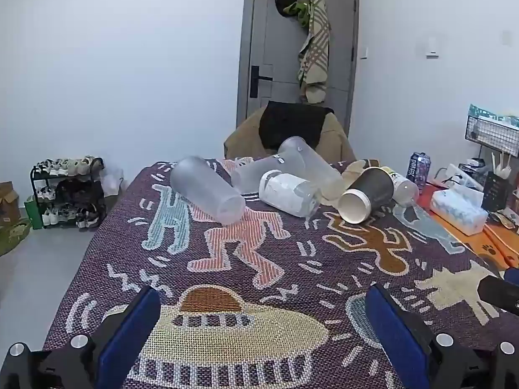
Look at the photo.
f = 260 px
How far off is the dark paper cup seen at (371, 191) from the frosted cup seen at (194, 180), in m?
0.329

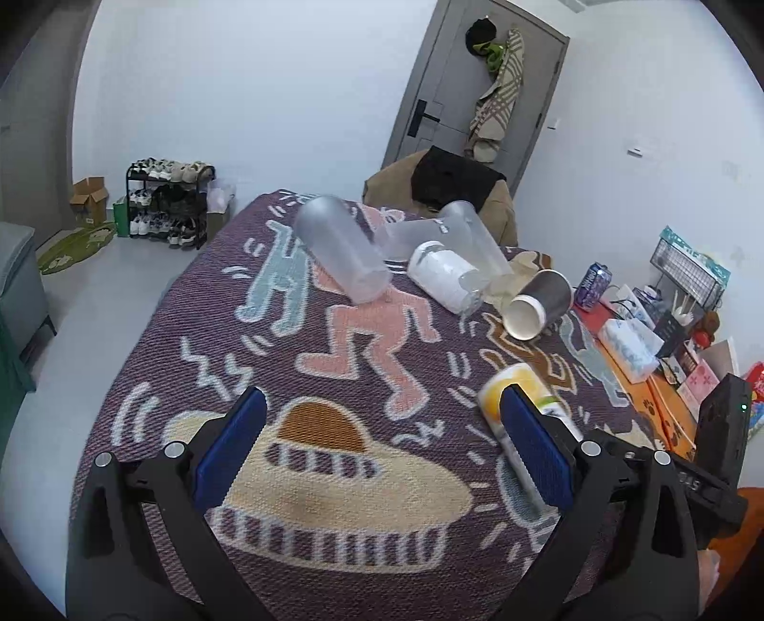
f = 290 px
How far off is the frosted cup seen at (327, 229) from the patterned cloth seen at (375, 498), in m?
0.309

